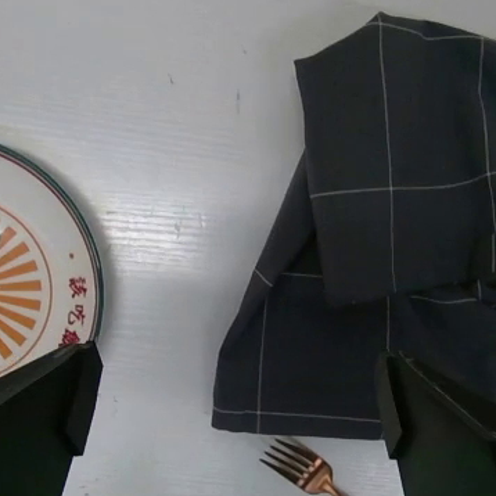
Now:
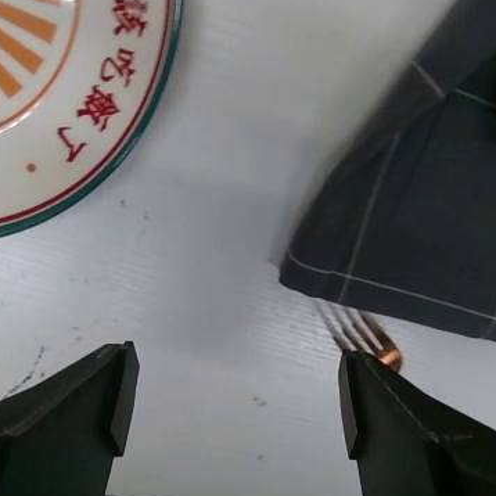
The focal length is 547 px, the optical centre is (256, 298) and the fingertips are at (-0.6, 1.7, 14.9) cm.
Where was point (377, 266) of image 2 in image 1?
[278, 402]
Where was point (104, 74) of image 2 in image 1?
[70, 320]
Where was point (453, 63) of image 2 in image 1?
[272, 263]
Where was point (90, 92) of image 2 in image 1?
[64, 332]
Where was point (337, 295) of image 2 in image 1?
[255, 427]
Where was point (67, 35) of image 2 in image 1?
[47, 305]
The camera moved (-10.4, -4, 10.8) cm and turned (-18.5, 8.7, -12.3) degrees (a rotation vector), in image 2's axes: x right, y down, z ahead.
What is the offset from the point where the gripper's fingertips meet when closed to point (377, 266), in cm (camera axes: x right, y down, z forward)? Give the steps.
Same point in image 1: (278, 402)
Lens distortion: small
Without the rotation = (278, 402) rotated by (18.5, -8.7, 12.3) degrees = (191, 218)
Disparity in x = 191 - 377 = -186 px
Pixels from centre = 191 - 256 = -65 px
Depth = (focal length * move right - pixels from centre * move ahead) / disparity = (547 * (-10.4) - (-65) * 10.8) / (-186) = (-5688.8 - (-702)) / (-186) = -4986.8 / (-186) = 26.8 cm
Right of the camera = (x - centre x) * depth / focal length = (377 - 256) * 26.8 / 547 = 5.9 cm
Down from the camera = (y - centre y) * depth / focal length = (266 - 298) * 26.8 / 547 = -1.6 cm
Offset = (right, down, depth) - fingertips = (5.9, -1.6, 26.8) - (-0.6, 1.7, 14.9) = (6.5, -3.3, 11.9) cm
Between the fingers? no
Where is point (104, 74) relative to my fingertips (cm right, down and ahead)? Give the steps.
Same point in image 1: (70, 320)
Lens distortion: small
Without the rotation = (70, 320) rotated by (18.5, -8.7, 12.3) degrees = (-22, 79)
Disparity in x = -22 - 104 = -126 px
Pixels from centre = -22 - 256 = -278 px
Depth = (focal length * move right - pixels from centre * move ahead) / disparity = (547 * (-10.4) - (-278) * 10.8) / (-126) = (-5688.8 - (-3002.4)) / (-126) = -2686.4 / (-126) = 21.3 cm
Right of the camera = (x - centre x) * depth / focal length = (104 - 256) * 21.3 / 547 = -5.9 cm
Down from the camera = (y - centre y) * depth / focal length = (74 - 298) * 21.3 / 547 = -8.7 cm
Offset = (right, down, depth) - fingertips = (-5.9, -8.7, 21.3) - (-0.6, 1.7, 14.9) = (-5.3, -10.4, 6.4) cm
Between the fingers? no
